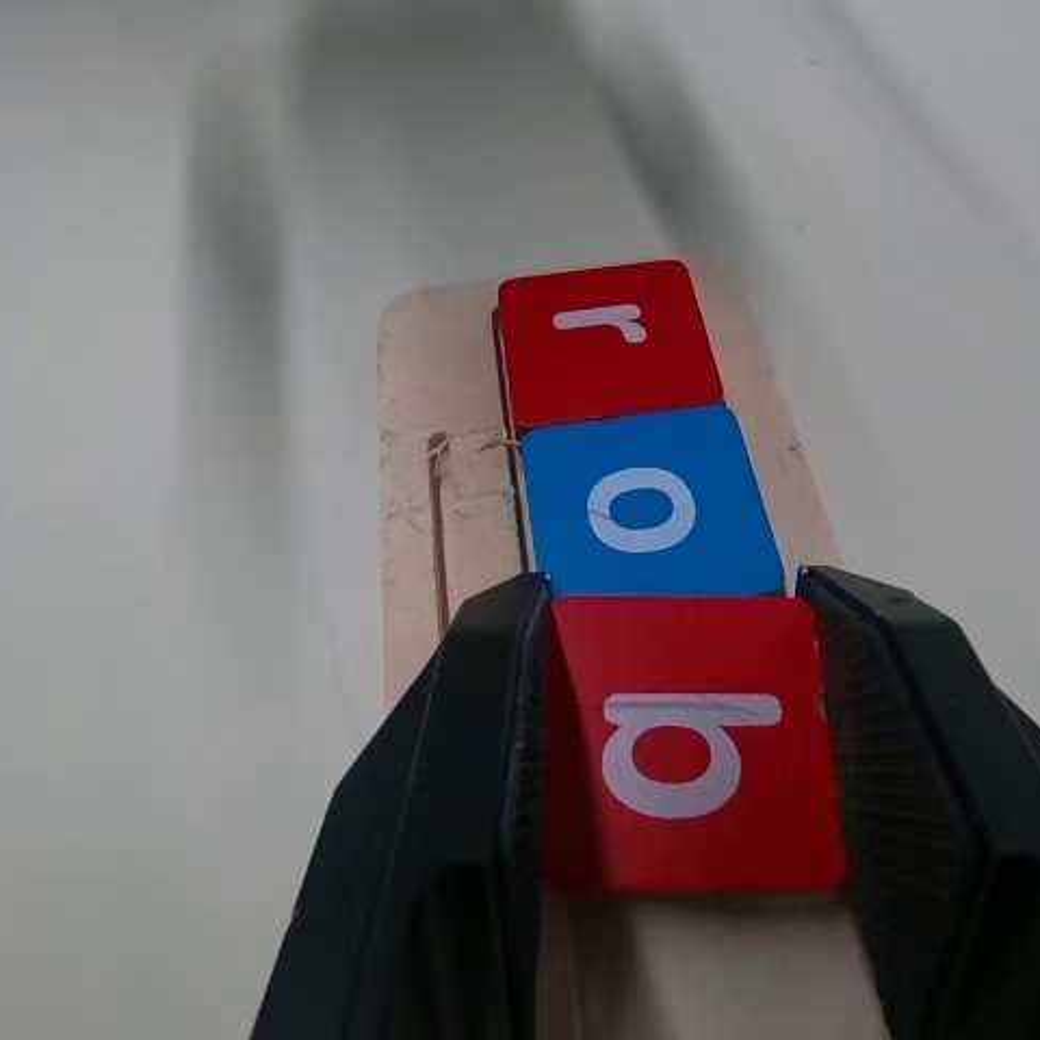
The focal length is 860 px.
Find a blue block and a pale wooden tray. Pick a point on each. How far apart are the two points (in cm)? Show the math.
Blue block: at (648, 508), depth ≈ 11.5 cm
Pale wooden tray: at (638, 969), depth ≈ 9.2 cm
Difference in the image plane ≈ 5.0 cm
Depth difference = 11.5 - 9.2 = 2.3 cm
Distance = sqrt(difference in the image plane^2 + depth difference^2) = sqrt(5.0^2 + 2.3^2) = 5.5 cm
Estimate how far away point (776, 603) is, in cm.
9.4
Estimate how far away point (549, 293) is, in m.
0.136
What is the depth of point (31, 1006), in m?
0.095
